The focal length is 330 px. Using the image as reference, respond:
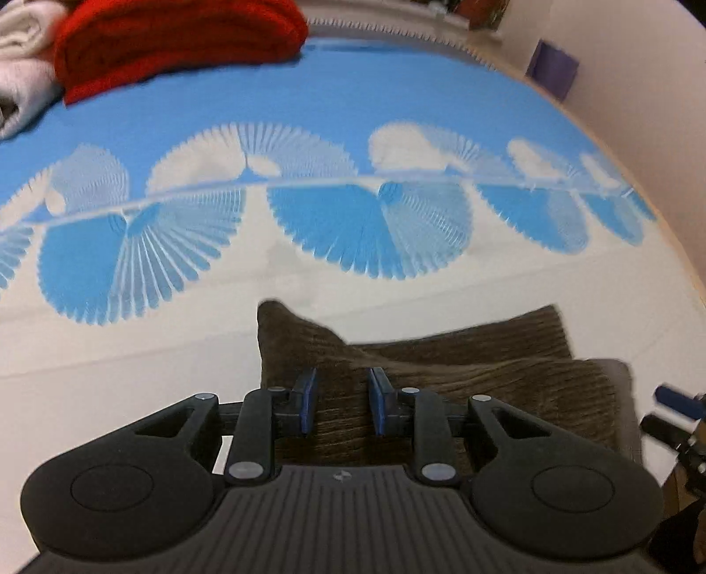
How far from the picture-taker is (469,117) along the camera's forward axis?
59.6 cm

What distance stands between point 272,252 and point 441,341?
0.619ft

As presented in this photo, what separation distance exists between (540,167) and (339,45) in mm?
624

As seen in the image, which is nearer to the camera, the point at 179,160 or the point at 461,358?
the point at 461,358

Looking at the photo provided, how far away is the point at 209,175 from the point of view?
37.5 centimetres

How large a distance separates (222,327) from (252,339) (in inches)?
1.19

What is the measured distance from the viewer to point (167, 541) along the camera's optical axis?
37 millimetres

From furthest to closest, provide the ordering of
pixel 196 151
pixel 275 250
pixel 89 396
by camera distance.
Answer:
pixel 196 151
pixel 275 250
pixel 89 396

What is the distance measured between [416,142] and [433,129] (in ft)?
0.248

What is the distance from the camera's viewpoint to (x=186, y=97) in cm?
47.4

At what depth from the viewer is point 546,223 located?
45.2 centimetres

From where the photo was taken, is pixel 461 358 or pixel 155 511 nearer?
pixel 155 511

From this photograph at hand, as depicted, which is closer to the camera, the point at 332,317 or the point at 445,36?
the point at 332,317

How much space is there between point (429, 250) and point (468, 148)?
286mm

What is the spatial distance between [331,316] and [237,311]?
88 millimetres

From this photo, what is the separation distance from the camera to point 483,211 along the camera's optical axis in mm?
430

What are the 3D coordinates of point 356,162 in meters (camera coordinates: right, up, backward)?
(0.012, 0.187, -0.433)

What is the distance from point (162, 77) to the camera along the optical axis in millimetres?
511

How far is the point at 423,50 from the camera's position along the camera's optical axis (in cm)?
83.4

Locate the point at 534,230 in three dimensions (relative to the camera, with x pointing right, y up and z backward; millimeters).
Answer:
(282, 101, -435)

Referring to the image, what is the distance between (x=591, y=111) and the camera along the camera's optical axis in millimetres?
929

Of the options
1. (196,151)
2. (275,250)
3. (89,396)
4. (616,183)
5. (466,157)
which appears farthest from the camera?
(616,183)

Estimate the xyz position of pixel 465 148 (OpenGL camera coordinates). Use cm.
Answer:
(20.7, 26.2, -51.5)
